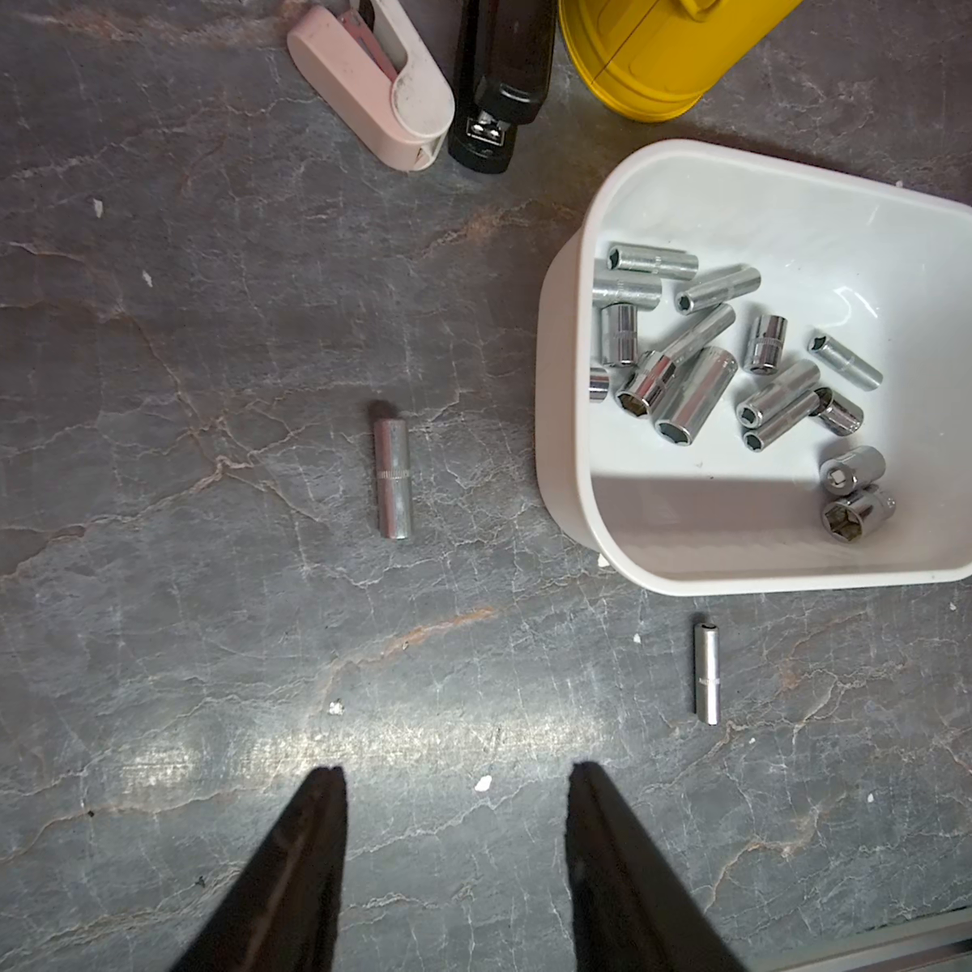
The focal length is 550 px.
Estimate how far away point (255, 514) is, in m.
0.23
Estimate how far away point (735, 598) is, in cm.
29.9
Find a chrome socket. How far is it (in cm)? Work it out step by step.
Location: (684, 410)
Edges: (665, 438), (721, 349)
Size in pixels = √((721 - 665)² + (438 - 349)²) = 105 px
Actual size ≈ 5.1 cm
Distance = focal length · actual size / size in pixels = 550 · 5.1 / 105 = 26.7 cm
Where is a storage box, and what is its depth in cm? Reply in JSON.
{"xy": [889, 268], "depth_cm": 29.2}
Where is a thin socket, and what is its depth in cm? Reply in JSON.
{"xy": [722, 285], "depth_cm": 28.2}
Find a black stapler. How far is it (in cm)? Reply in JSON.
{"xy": [505, 52], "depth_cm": 21.0}
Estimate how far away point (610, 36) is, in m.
0.24
